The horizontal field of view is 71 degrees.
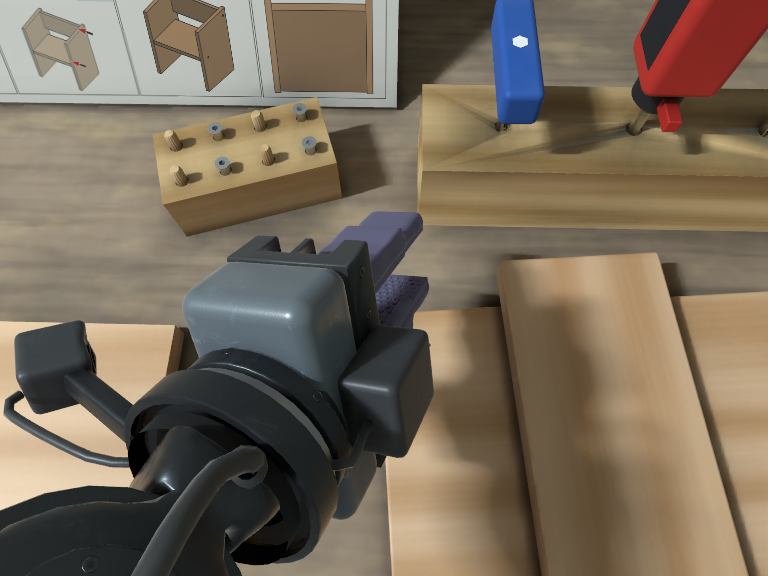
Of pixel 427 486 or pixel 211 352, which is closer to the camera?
pixel 211 352

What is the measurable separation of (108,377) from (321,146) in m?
0.207

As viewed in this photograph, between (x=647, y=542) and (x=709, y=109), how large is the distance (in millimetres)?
273

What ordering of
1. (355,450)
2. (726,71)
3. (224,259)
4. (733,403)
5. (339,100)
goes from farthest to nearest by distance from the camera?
(339,100), (224,259), (733,403), (726,71), (355,450)

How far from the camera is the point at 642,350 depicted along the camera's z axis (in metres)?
0.327

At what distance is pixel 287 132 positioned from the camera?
0.380m

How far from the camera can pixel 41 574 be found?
0.319 feet

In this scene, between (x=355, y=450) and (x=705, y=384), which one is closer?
(x=355, y=450)

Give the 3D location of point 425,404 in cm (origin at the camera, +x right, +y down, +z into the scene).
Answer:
(1.5, 4.3, 19.7)

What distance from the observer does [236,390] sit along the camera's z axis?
0.149 metres

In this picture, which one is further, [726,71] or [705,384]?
[705,384]

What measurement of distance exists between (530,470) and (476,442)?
3.5 centimetres

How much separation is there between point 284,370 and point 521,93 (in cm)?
19.8

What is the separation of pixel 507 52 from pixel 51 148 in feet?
1.198

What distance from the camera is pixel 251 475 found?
13.7cm

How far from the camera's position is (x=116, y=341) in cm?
35.1

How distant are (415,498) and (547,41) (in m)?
0.396

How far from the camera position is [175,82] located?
43.1 centimetres

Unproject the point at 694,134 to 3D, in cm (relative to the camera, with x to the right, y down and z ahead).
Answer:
(20.1, -9.9, 34.7)

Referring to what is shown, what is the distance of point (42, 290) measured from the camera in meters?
0.385

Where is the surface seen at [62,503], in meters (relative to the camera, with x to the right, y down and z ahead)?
(-0.068, 0.046, 0.114)

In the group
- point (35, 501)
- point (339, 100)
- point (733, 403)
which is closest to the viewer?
point (35, 501)

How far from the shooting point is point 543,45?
1.543ft
